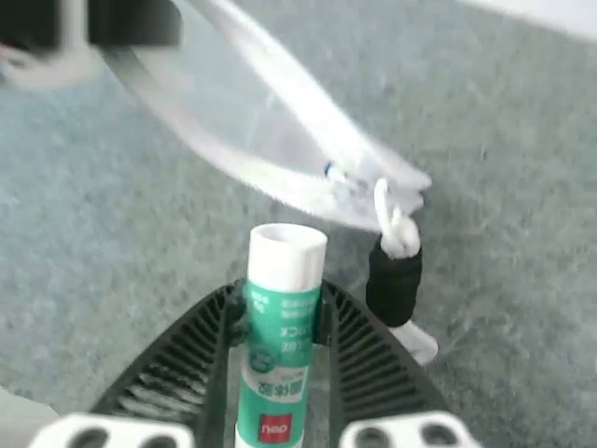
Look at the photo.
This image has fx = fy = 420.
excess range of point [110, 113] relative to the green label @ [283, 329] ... 11.0 inches
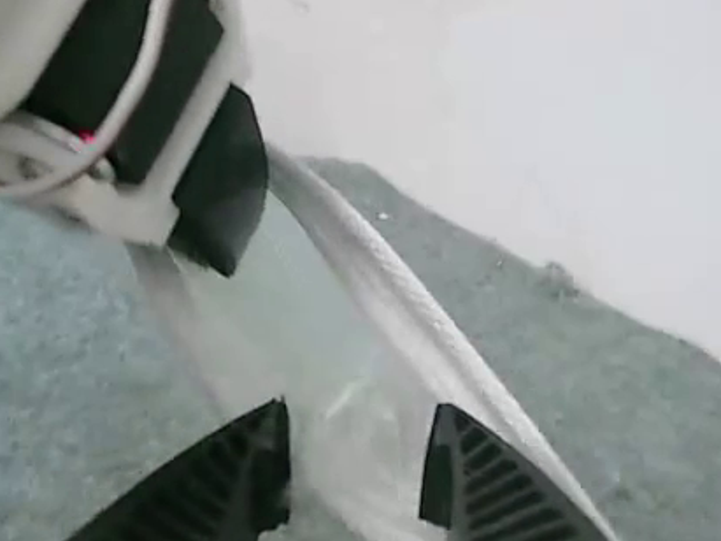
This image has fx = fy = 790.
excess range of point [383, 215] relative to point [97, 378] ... 8.8 inches
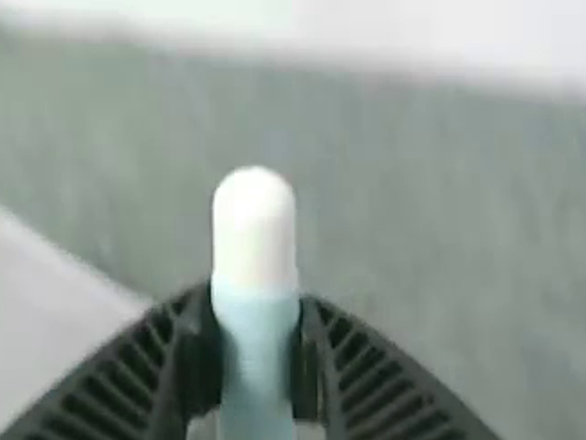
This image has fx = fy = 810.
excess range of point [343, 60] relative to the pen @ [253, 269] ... 15.6 inches
